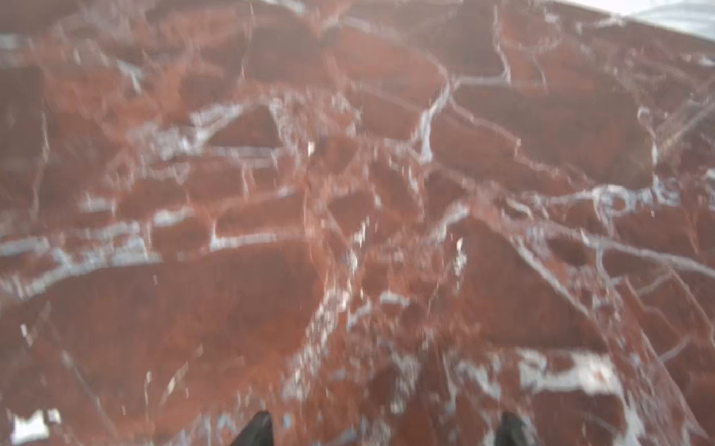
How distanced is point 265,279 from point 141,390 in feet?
0.21

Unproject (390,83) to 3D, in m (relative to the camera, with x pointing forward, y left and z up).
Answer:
(0.252, -0.024, 0.093)

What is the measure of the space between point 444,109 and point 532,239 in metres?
0.10

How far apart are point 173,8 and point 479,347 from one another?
0.984ft

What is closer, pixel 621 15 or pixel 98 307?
pixel 98 307

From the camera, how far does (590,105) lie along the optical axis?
26.1cm

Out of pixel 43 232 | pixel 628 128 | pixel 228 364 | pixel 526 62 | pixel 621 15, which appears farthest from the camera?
pixel 621 15

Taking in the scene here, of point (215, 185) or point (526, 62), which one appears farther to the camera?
point (526, 62)

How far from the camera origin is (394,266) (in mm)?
183

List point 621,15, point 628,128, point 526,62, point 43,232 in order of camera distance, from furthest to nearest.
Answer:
point 621,15 > point 526,62 > point 628,128 > point 43,232

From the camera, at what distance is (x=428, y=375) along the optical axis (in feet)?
0.52

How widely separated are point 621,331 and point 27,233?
11.79 inches

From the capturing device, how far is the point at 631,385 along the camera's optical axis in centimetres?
16.2

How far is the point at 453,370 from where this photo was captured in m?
0.16

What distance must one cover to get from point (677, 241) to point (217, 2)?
14.08 inches

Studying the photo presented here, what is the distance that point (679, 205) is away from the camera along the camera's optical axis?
22.0 centimetres

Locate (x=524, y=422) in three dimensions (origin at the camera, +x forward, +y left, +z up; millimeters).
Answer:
(151, -75, -84)

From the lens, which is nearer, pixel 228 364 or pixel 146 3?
pixel 228 364

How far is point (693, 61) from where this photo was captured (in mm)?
305

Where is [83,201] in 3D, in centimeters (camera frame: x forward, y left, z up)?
(18.8, 13.8, 1.0)

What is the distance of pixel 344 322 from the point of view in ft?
0.55

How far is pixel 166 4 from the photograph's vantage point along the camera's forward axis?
27.2 centimetres

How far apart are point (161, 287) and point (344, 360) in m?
0.09
